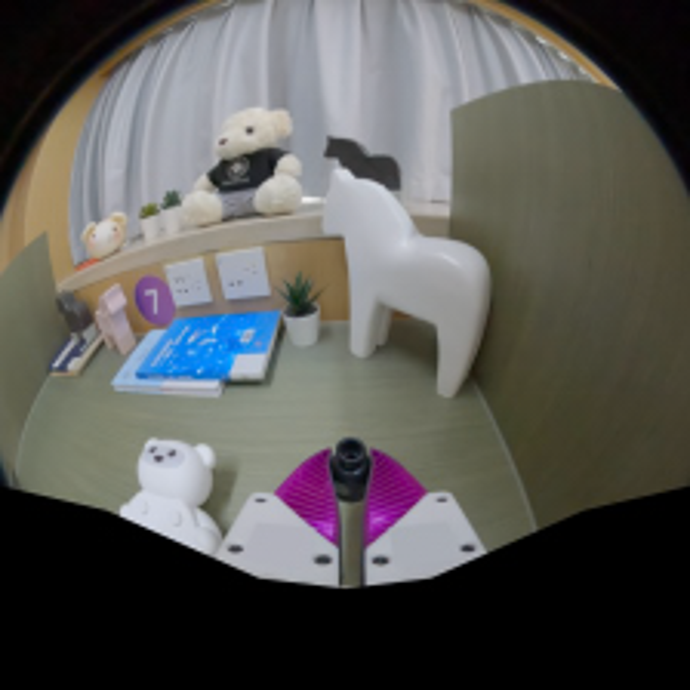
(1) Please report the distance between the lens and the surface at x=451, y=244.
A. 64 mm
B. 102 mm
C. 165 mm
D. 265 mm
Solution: D
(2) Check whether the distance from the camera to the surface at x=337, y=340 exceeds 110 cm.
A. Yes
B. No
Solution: B
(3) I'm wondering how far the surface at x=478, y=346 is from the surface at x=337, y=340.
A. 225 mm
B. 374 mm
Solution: A
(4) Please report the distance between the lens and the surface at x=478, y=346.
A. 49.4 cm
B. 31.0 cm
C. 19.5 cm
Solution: B
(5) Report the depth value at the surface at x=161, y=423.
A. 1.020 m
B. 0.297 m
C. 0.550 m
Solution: B
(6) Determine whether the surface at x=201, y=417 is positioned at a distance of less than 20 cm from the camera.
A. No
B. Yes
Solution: A
